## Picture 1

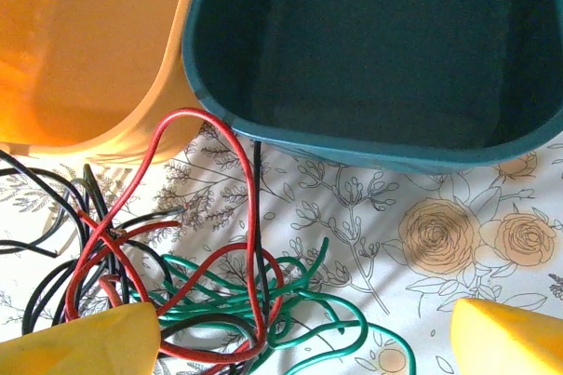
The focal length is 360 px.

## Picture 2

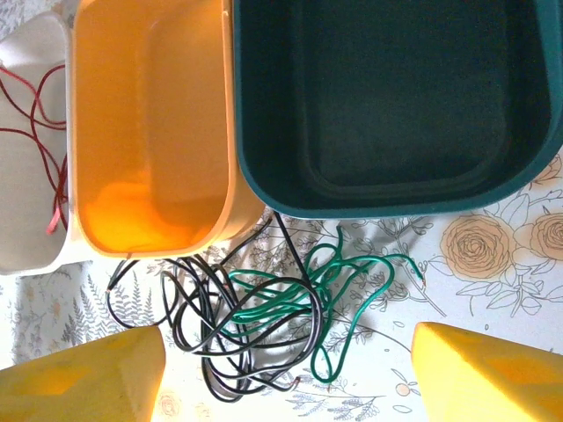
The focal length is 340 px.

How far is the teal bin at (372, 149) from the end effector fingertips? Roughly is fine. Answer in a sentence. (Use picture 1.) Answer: The straight-line distance between the gripper tips and the teal bin at (372, 149) is 7 cm.
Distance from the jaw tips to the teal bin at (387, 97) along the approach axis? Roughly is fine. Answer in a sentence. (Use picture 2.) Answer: Only counting the approach direction, the teal bin at (387, 97) is forward of the fingertip plane by 17 cm.
